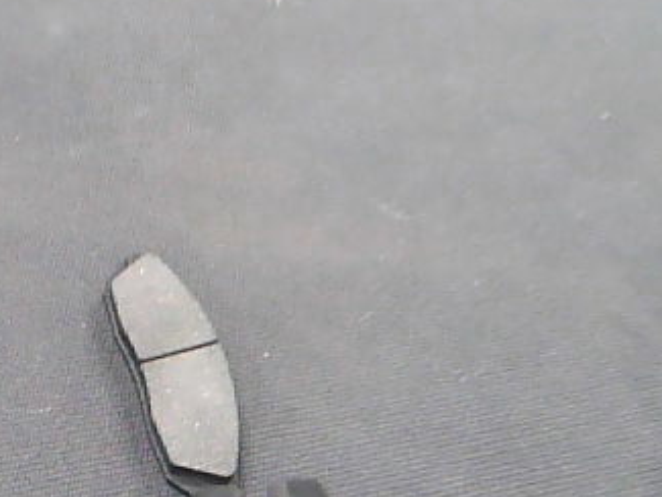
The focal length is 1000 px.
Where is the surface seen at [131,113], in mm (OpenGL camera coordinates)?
(-95, 64, -474)

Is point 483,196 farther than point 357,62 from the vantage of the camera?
No

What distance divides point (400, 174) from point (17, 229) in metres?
0.180

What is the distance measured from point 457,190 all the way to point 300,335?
0.393 ft

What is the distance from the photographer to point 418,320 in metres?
0.431

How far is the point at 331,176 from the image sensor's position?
474 mm

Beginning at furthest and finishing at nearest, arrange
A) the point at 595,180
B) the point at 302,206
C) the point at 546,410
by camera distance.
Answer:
the point at 595,180
the point at 302,206
the point at 546,410

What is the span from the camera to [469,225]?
472 mm

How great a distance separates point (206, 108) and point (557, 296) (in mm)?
186

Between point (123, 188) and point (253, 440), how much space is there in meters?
0.135

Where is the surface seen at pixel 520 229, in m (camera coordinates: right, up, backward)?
(0.088, 0.009, -0.477)

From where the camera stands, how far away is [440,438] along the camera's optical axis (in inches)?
15.58

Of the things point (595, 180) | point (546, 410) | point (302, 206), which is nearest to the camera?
point (546, 410)

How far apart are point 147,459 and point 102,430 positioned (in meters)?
0.020

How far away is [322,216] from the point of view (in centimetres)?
45.7

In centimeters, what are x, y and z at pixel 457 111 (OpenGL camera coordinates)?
(6.3, 6.9, -52.1)

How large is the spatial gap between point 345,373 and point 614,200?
178 millimetres

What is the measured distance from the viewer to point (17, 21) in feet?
1.638

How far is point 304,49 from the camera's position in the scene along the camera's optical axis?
52.8 centimetres

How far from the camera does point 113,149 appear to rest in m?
0.456

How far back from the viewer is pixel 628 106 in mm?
549

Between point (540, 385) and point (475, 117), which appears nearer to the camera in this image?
point (540, 385)

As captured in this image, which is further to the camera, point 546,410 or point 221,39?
point 221,39
